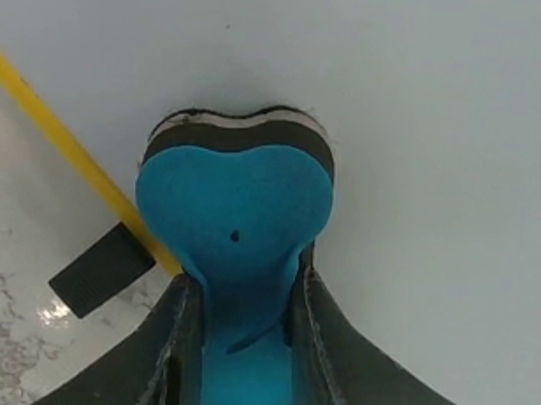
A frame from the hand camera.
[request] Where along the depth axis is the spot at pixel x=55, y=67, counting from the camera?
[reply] Close to 156 mm.
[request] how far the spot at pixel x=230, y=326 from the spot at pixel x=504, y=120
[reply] approx 74 mm
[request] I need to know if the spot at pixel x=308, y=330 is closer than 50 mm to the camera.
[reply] nope
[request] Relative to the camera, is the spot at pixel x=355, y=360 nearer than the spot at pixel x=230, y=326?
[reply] yep
